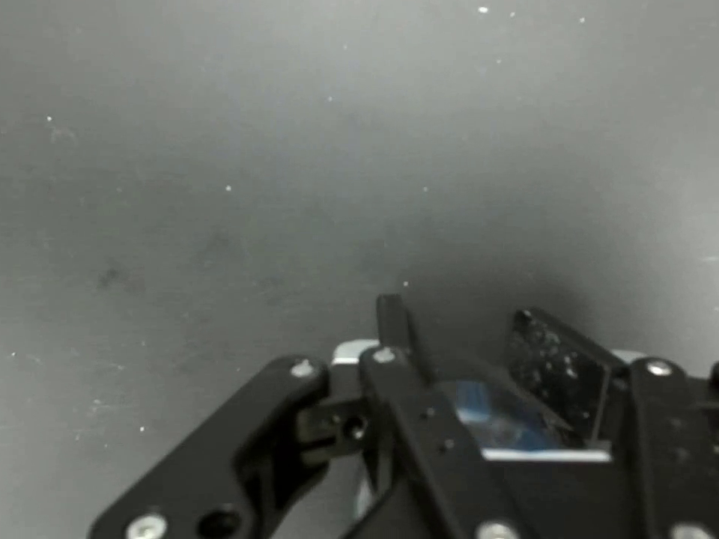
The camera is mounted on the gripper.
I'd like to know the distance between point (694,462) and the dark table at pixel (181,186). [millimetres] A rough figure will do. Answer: It's about 160 mm.
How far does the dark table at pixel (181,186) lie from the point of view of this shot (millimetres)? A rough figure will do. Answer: Around 184 mm.
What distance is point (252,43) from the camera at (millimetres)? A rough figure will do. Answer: 177 mm or so.
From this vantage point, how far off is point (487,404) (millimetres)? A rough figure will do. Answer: Approximately 163 mm.
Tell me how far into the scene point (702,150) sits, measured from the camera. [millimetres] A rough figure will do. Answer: The camera is 158 mm from point (702,150).
